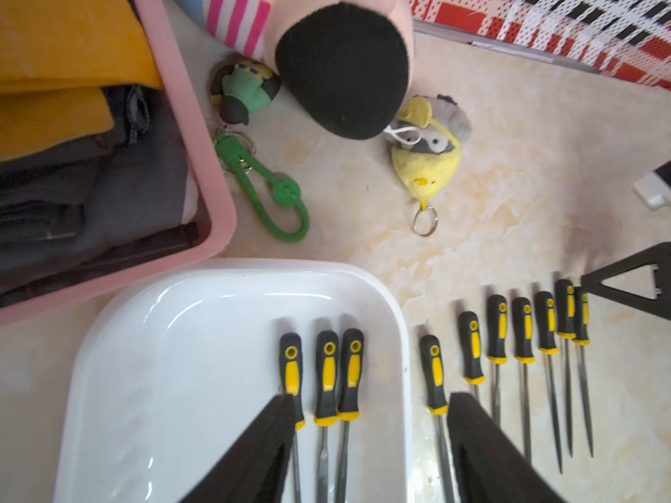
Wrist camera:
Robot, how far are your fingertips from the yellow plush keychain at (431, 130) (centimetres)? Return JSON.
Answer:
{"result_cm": 20.1}
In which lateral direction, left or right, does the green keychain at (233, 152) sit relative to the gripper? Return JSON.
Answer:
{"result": "left"}
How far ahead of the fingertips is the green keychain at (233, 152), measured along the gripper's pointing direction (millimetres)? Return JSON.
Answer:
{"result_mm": 154}
